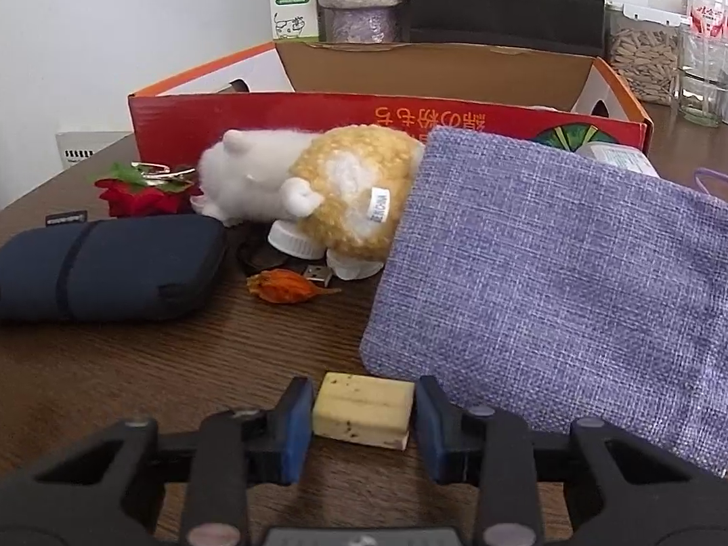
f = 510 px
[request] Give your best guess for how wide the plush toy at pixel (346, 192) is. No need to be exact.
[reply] Around 45 mm
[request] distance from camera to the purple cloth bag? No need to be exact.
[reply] Around 160 mm
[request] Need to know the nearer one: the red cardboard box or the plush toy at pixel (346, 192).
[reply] The plush toy
